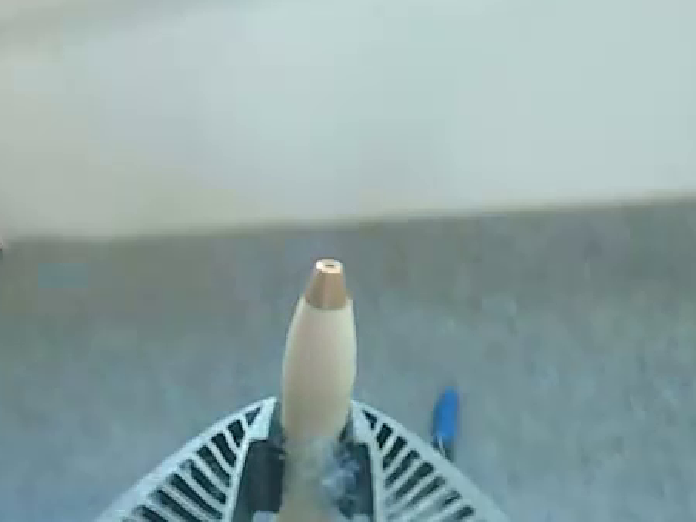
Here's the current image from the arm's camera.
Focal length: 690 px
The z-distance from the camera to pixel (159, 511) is 3.8 in.
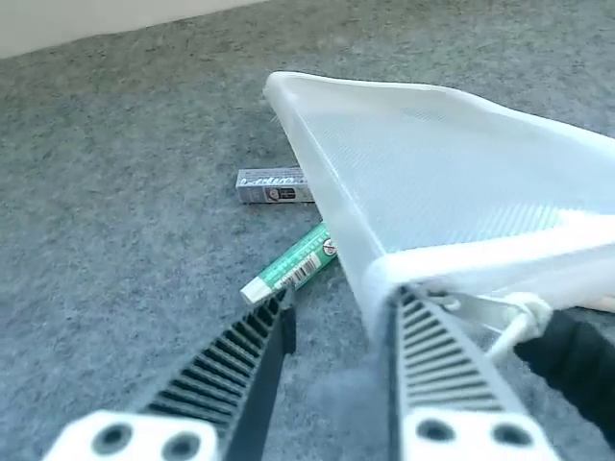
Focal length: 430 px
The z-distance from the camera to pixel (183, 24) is 16.8 in.
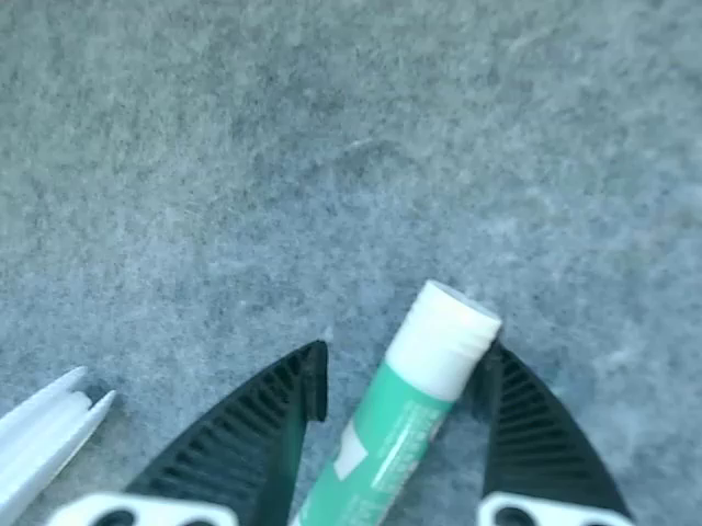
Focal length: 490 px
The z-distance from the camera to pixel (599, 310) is 4.5 in.
